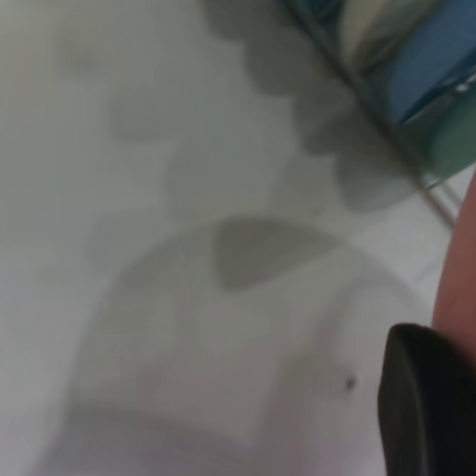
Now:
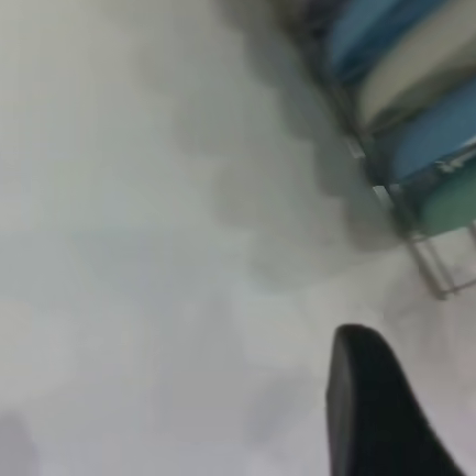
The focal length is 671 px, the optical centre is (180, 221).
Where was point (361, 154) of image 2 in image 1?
[353, 96]
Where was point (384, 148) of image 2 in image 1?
[378, 88]
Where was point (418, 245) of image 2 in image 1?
[435, 191]
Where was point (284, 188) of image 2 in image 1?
[259, 154]
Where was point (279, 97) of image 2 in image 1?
[246, 49]
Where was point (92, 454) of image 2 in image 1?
out of view
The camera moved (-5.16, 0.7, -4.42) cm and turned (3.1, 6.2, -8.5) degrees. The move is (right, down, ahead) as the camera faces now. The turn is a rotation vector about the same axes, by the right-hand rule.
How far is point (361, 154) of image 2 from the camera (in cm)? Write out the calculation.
Match in image 1: (353, 96)
Lens distortion: small
Without the rotation = (353, 96) rotated by (-3.1, -6.2, 8.5) degrees = (290, 156)
Shift in x = 290 - 361 = -71 px
Pixels from centre = 290 - 180 = 110 px
Depth = (focal length * move right - pixels from centre * move ahead) / shift = (671 * (-5.16) - 110 * (-4.42)) / (-71) = (-3462.36 - (-486.2)) / (-71) = -2976.16 / (-71) = 41.9 cm
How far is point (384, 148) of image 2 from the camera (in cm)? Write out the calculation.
Match in image 1: (378, 88)
Lens distortion: small
Without the rotation = (378, 88) rotated by (-3.1, -6.2, 8.5) degrees = (314, 153)
Shift in x = 314 - 384 = -70 px
Pixels from centre = 314 - 180 = 134 px
Depth = (focal length * move right - pixels from centre * move ahead) / shift = (671 * (-5.16) - 134 * (-4.42)) / (-70) = (-3462.36 - (-592.28)) / (-70) = -2870.08 / (-70) = 41.0 cm
